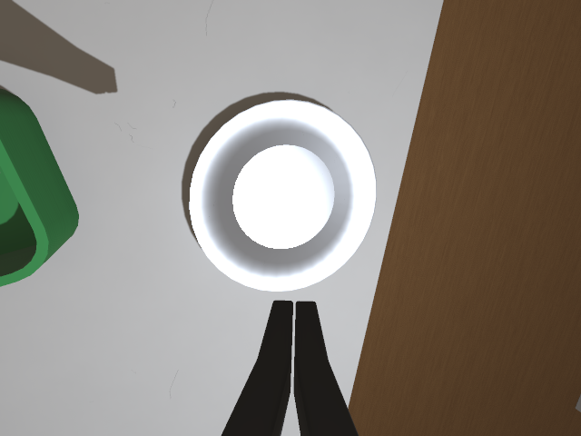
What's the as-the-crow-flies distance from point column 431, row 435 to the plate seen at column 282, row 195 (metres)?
around 2.21 metres
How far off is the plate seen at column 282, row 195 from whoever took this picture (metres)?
around 0.35 metres
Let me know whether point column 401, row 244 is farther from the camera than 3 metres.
no
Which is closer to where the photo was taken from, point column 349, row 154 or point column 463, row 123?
point column 349, row 154
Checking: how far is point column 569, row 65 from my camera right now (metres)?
around 1.55 metres
